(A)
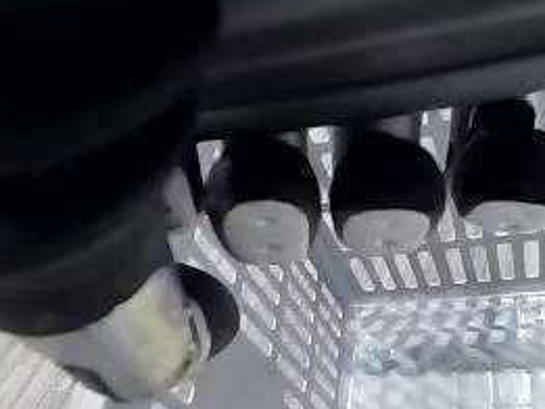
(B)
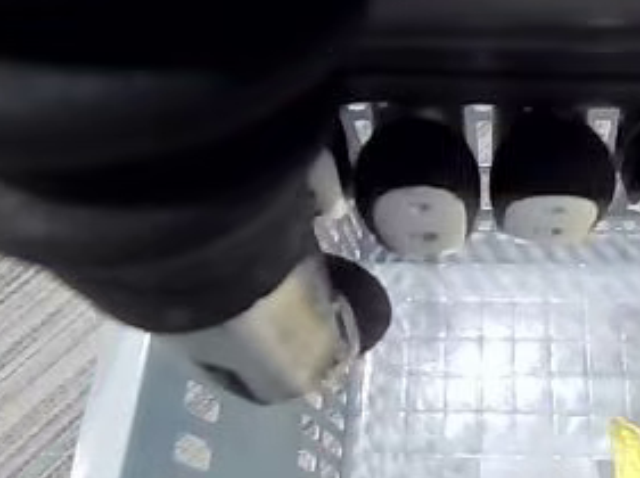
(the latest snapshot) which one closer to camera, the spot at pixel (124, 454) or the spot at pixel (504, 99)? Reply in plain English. In the depth comparison of the spot at pixel (124, 454) and the spot at pixel (504, 99), the closer one is the spot at pixel (504, 99).
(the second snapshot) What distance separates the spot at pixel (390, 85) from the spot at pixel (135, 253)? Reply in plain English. The estimated distance from the spot at pixel (135, 253) to the spot at pixel (390, 85) is 0.044 m.
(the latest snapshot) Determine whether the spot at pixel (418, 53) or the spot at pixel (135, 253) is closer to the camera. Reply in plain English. Looking at the spot at pixel (418, 53) and the spot at pixel (135, 253), what sits nearer the lens is the spot at pixel (135, 253).
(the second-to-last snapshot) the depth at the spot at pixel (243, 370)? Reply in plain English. The depth of the spot at pixel (243, 370) is 0.266 m.
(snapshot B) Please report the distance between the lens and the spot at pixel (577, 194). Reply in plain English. The spot at pixel (577, 194) is at a depth of 0.093 m.
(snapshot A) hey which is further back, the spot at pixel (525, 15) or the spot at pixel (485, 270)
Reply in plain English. Of the two, the spot at pixel (525, 15) and the spot at pixel (485, 270), the farther is the spot at pixel (485, 270).
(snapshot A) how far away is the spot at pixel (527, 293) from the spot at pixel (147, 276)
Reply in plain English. A straight line from the spot at pixel (147, 276) to the spot at pixel (527, 293) would be 0.327 m long.
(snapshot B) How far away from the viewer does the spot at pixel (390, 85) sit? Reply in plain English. The estimated depth of the spot at pixel (390, 85) from the camera is 0.095 m.
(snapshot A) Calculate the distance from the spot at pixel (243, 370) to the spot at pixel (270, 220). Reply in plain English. A string stretched from the spot at pixel (243, 370) to the spot at pixel (270, 220) would measure 0.182 m.
